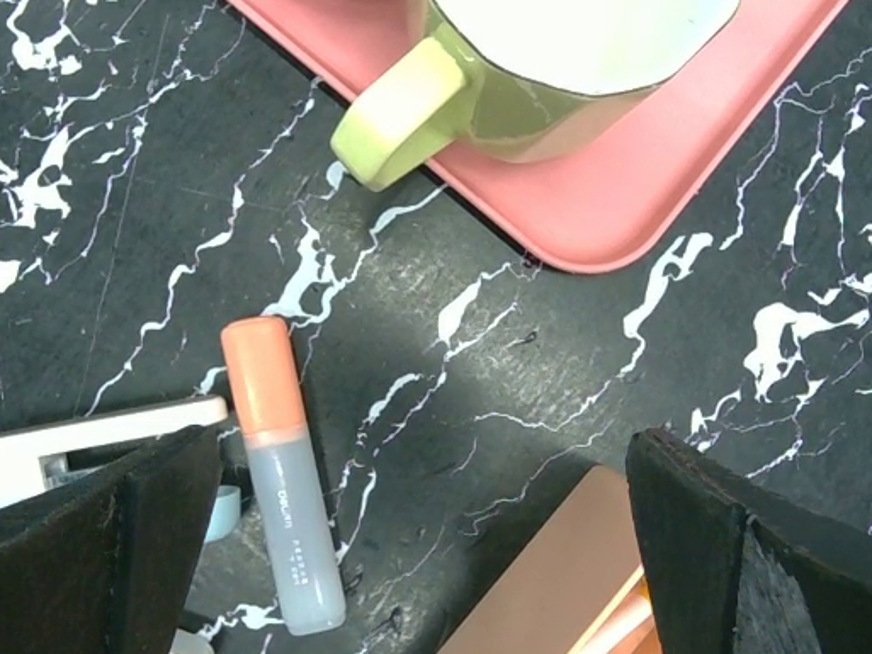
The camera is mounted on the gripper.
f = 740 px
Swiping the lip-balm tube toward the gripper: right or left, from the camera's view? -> right
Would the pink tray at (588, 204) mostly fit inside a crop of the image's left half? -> no
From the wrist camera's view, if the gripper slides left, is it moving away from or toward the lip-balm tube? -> toward
